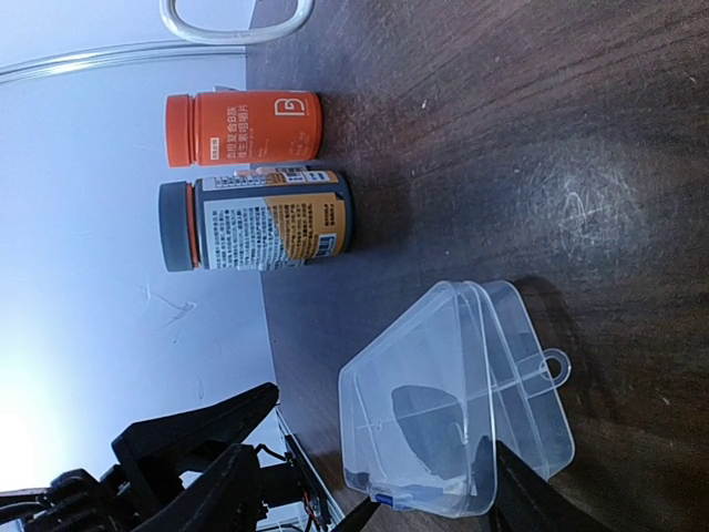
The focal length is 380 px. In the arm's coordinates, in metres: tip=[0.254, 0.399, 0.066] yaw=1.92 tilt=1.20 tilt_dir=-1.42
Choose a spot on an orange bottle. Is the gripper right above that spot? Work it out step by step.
Orange bottle: pixel (233, 126)
Spot straight below the gripper: (365, 464)
Gap right in the picture ≈ -0.177 m
Gap up in the picture ≈ 0.111 m
Picture right, in the arm's axes = (cos(yaw), sin(yaw)) = (cos(1.92), sin(1.92)) = (-0.342, 0.940)
Picture up, in the arm's axes = (-sin(yaw), cos(yaw)) = (-0.940, -0.342)
Move = gap right × picture right + gap up × picture up = -0.177 × (-0.342, 0.940) + 0.111 × (-0.940, -0.342) = (-0.044, -0.204) m
New position = tip + move = (0.254, 0.399) + (-0.044, -0.204) = (0.210, 0.195) m
Distance to move = √((-0.044)² + (-0.204)²) = 0.209 m
Lined up (within 0.02 m)? 0.209 ≥ 0.02, so no
